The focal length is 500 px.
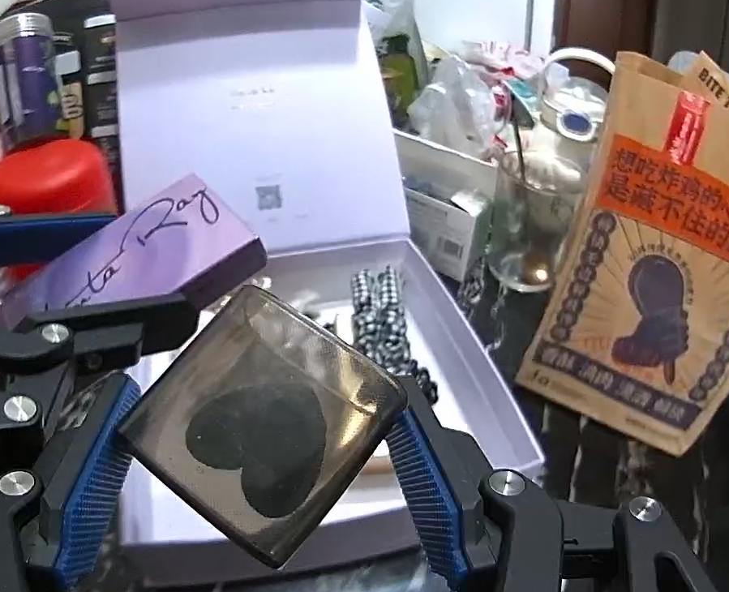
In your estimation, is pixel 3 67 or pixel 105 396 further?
pixel 3 67

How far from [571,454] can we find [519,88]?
592 mm

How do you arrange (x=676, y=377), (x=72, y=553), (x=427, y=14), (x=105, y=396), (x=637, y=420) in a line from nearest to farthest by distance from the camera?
(x=72, y=553)
(x=105, y=396)
(x=676, y=377)
(x=637, y=420)
(x=427, y=14)

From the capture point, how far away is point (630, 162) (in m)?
0.242

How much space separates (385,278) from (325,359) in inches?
9.42

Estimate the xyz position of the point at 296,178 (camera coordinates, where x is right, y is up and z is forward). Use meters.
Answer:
(-0.052, 0.092, 0.380)

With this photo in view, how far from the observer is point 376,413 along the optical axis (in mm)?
92

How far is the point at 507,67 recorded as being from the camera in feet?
2.544

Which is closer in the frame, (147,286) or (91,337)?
(91,337)

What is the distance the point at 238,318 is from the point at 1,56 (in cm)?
37.6

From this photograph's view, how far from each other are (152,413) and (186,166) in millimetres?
311

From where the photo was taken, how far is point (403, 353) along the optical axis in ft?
0.931

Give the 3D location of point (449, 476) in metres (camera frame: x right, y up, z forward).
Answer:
(0.016, -0.032, 0.084)

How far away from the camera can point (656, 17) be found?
108.25 inches

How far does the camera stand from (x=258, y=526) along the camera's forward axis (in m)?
0.079

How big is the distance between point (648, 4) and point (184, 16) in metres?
3.792

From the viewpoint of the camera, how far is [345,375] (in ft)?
0.304

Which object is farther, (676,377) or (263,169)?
(263,169)

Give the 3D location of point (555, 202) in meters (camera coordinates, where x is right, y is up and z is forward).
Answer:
(0.189, 0.085, 0.455)

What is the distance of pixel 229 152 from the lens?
36.6 centimetres

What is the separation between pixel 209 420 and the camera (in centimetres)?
8.7

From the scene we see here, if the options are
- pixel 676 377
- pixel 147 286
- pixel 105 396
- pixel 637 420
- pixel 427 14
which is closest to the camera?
pixel 105 396

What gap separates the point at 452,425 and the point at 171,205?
243mm
